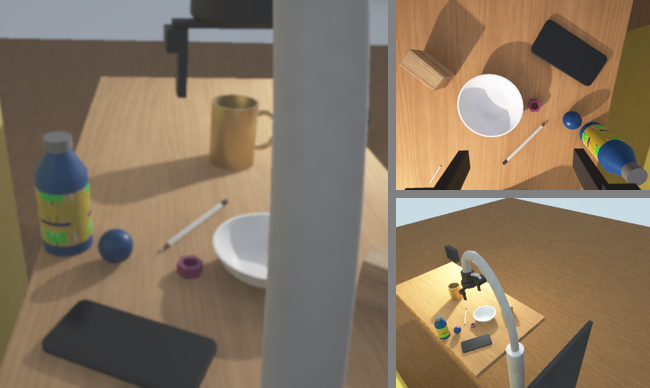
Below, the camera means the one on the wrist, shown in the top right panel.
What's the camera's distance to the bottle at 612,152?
243 mm

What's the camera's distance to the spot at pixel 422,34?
293 mm

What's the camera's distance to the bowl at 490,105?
323 mm

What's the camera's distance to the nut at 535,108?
322 mm

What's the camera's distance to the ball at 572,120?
299 mm

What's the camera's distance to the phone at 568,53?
300 mm

